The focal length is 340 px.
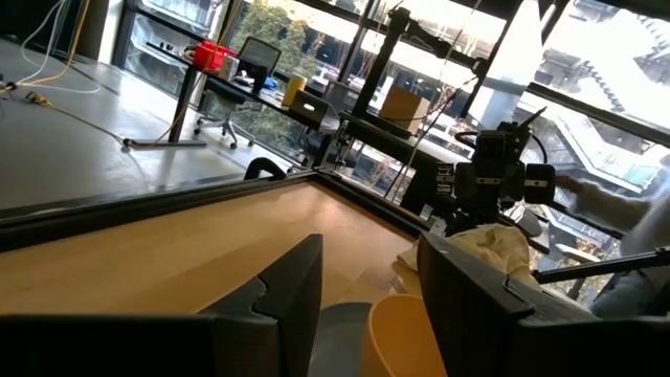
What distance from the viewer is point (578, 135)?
2850 mm

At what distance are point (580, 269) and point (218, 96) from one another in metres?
3.47

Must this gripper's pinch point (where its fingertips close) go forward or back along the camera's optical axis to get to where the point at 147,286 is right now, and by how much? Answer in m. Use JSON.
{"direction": "forward", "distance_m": 0.206}

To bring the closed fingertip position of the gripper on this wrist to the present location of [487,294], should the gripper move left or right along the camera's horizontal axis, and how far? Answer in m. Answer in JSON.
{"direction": "right", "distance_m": 0.019}

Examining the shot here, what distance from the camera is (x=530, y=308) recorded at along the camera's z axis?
60 millimetres

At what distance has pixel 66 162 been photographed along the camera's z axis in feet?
6.69

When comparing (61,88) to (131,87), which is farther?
(131,87)

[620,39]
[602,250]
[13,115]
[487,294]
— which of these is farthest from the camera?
[602,250]

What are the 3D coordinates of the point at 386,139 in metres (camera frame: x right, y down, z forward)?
(0.159, -0.171, 1.111)

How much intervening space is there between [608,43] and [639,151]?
90.3 cm

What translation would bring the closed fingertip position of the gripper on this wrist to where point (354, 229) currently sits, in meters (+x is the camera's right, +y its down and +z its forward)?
(0.020, 0.052, 0.533)

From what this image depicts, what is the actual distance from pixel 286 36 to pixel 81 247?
363.4 centimetres

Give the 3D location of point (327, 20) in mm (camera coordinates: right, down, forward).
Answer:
(-111, -1716, 3373)

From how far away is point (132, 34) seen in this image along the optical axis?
397.9 centimetres

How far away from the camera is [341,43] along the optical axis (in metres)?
3.37

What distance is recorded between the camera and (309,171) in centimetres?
82.0

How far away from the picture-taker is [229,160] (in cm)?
313.6

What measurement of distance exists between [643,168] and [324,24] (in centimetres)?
309.5

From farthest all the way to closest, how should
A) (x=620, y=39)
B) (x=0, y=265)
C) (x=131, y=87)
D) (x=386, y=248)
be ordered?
1. (x=131, y=87)
2. (x=620, y=39)
3. (x=386, y=248)
4. (x=0, y=265)

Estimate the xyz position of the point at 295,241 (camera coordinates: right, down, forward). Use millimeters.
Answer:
(-64, 74, 511)

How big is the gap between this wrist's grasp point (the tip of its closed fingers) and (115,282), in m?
0.30

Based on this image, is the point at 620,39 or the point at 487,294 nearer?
the point at 487,294

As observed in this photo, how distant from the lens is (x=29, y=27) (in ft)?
10.80

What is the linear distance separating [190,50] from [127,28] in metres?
2.29

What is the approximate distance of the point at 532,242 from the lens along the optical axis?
35.14 inches

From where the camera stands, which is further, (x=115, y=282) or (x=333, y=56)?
(x=333, y=56)

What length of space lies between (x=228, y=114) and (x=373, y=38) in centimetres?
164.3
